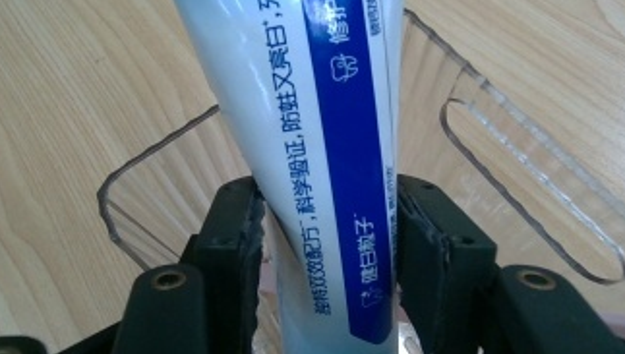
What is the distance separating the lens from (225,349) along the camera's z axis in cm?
7.4

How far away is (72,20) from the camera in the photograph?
0.28 m

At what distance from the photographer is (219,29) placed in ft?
0.22

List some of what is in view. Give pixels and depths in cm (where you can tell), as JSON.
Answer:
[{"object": "clear plastic holder", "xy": [548, 206]}, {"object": "toothpaste tube", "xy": [335, 136], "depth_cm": 7.1}]

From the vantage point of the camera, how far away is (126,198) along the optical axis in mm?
214

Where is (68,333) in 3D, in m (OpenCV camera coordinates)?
(-0.111, 0.071, 0.183)

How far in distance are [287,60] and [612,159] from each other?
215 mm

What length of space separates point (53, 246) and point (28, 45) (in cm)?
14.9

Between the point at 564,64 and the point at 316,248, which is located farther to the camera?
the point at 564,64

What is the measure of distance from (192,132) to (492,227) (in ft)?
0.53

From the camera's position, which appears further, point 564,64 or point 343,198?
point 564,64

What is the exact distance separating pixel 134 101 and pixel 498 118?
0.670 ft

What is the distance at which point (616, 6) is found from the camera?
26.4cm

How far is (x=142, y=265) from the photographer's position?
0.19m

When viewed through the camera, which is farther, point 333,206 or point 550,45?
point 550,45

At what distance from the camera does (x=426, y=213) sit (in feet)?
0.27

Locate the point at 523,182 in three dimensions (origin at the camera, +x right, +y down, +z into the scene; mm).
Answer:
(104, 3, 213)

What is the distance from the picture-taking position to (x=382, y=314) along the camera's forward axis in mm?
84
